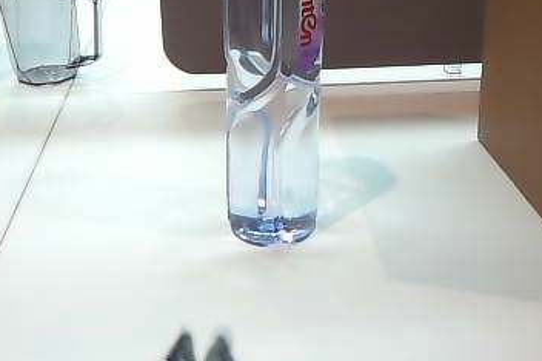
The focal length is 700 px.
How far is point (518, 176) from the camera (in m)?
0.534
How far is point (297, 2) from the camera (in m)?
0.409
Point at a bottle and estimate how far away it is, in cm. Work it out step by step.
Position in the image: (274, 64)
Edges: (227, 62), (321, 62)
Size in pixels = 321 − 227 = 94 px
Actual size ≈ 5.9 cm
Distance from the camera = focal length × actual size ÷ size in pixels = 700 × 5.9 ÷ 94 = 43.9 cm
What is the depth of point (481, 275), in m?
0.437
